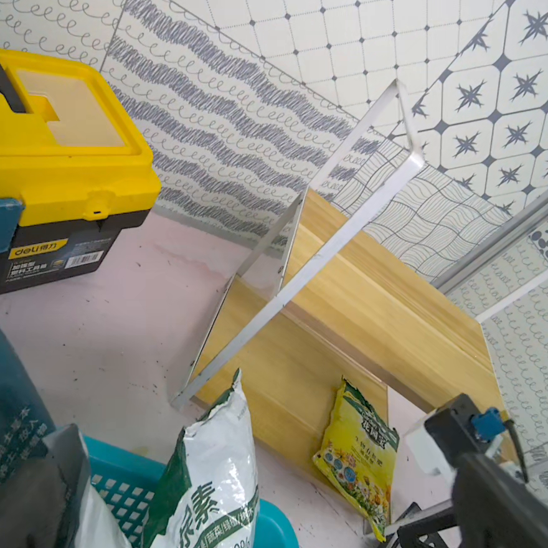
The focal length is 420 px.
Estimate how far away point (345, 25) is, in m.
0.536
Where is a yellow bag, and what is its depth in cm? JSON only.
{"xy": [359, 452], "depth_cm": 50.3}
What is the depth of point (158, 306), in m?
0.545
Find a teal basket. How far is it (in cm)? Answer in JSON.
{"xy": [126, 476], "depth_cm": 30.4}
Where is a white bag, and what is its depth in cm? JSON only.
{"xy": [200, 522], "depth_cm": 26.5}
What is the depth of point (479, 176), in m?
0.762
